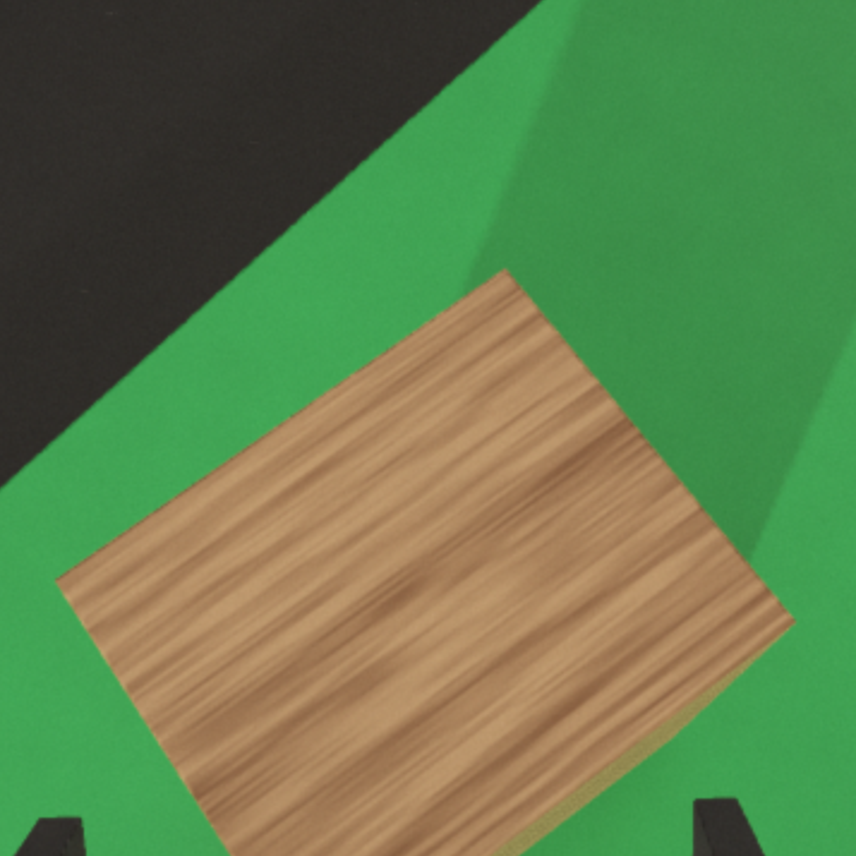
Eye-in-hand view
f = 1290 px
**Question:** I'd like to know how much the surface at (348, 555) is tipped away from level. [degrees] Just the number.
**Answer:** 0

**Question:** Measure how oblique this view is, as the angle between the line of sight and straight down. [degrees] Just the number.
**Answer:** 19

